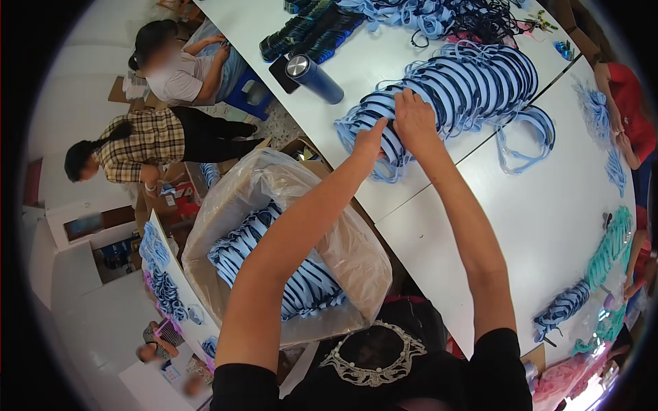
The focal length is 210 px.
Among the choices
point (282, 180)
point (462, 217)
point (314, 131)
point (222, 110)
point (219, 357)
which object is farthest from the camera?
point (222, 110)

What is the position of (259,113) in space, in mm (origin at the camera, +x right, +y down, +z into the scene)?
(-696, -795, 1553)

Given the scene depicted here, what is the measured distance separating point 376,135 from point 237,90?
4.207 ft

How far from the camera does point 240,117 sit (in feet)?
5.321

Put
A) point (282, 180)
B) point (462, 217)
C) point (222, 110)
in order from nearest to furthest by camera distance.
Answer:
point (462, 217) < point (282, 180) < point (222, 110)

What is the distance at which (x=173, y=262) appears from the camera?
43.96 inches

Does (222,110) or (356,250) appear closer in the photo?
(356,250)

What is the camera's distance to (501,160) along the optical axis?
461 millimetres

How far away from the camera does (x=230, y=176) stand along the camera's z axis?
40.3cm

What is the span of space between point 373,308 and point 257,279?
9.49 inches

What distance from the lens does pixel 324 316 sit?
511 millimetres

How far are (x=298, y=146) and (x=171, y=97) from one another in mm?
808

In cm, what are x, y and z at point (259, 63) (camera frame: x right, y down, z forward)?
(-32.1, -55.8, 63.3)

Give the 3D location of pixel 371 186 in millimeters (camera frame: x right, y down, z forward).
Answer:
(81, -60, 594)

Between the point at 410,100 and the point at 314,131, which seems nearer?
the point at 410,100

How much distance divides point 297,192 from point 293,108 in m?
0.407

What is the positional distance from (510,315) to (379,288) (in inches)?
10.53

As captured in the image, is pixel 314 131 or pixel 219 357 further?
pixel 314 131

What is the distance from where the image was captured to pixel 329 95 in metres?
0.530

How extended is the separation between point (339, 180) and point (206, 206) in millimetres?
366

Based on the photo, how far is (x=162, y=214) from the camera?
1.476 m

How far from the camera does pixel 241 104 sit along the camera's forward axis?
4.818 ft

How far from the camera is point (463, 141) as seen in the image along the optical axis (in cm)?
49.4
